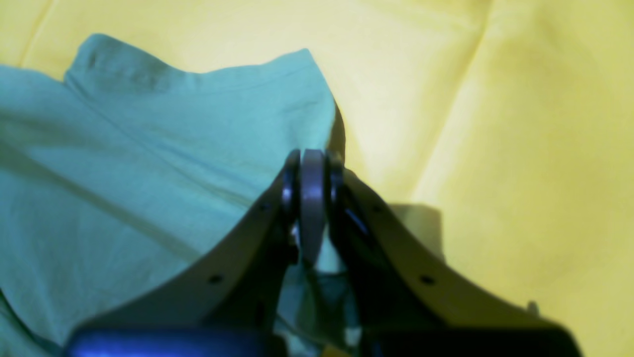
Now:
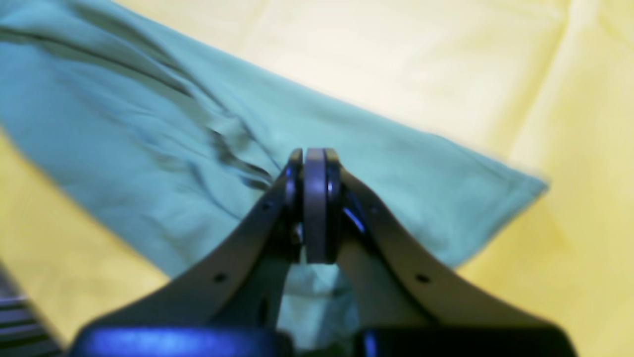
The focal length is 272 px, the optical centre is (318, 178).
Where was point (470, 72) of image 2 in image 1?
[373, 125]
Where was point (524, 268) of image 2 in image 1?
out of view
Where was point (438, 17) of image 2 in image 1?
[332, 35]
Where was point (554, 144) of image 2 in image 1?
[478, 230]
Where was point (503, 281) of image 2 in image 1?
out of view
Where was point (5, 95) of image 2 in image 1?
out of view
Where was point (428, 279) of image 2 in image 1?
on the gripper
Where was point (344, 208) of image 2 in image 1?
on the gripper
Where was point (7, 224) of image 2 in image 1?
out of view
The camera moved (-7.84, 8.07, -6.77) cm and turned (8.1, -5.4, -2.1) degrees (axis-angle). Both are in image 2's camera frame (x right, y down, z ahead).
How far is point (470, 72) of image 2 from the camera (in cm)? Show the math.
Same point in image 1: (373, 125)
Lens distortion: small
With the camera's turn undone = (373, 125) rotated by (-8.1, 5.4, 2.1) degrees = (400, 166)
Parallax in y = 166 - 72 = 94 px
Pixels from centre = 166 - 178 = -12 px
Depth = (focal length * move down - pixels from centre * move ahead) / parallax = (272 * 8.07 - (-12) * (-6.77)) / 94 = (2195.04 - 81.24) / 94 = 2113.8 / 94 = 22.5 cm
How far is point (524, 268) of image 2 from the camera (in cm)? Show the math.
Same point in image 1: out of view, so can't triangulate
Depth ~ 19.2 cm
